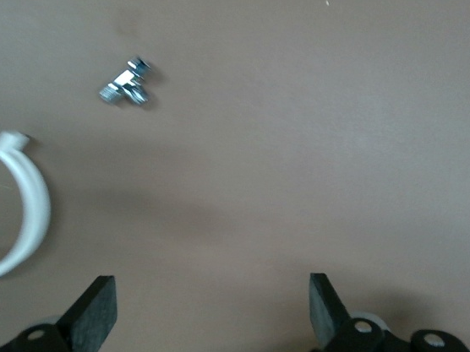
- How far laterally do the gripper fingers have to travel to be aligned with the small metal fitting seen at x=126, y=86? A rough figure will do.
- left by 10 cm
- Please estimate how far the small metal fitting seen at x=126, y=86 lies ahead of the gripper tips along its pointing axis. A rough figure will do.
- 19 cm
